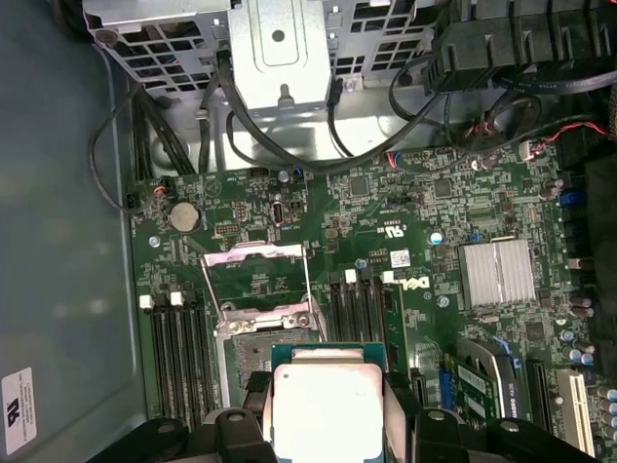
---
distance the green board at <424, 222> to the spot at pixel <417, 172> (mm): 35
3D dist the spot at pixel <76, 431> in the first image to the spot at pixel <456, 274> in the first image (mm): 242
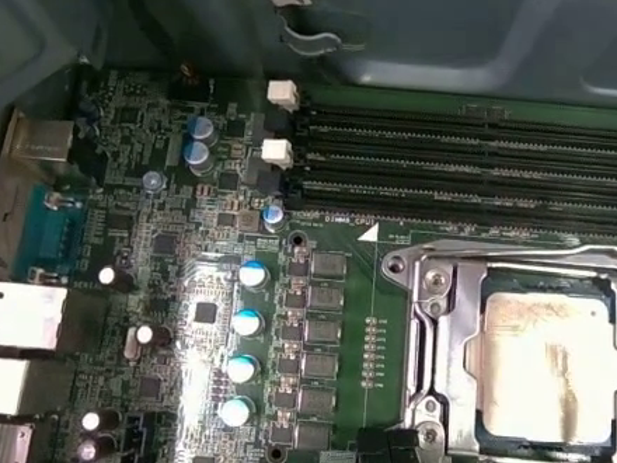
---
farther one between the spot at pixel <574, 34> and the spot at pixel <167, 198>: spot at pixel <167, 198>
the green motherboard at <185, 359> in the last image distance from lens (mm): 174
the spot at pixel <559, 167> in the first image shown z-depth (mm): 272
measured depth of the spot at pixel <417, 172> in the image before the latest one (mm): 272
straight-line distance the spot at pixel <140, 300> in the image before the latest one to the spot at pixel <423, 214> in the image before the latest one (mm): 198
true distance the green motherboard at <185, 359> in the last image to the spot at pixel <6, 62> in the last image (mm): 94
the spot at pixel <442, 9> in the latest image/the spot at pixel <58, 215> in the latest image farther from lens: spot at pixel <58, 215> in the latest image
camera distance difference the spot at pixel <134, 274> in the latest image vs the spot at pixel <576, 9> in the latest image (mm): 36
